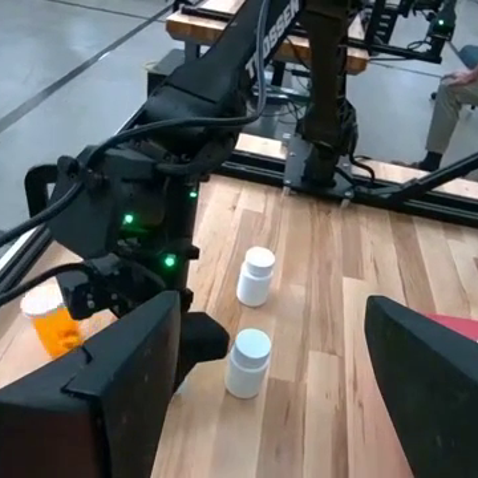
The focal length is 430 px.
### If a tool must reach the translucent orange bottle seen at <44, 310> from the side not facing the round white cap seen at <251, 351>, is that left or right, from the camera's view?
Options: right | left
left

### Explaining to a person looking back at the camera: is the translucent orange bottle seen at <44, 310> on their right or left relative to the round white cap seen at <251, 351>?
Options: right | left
right

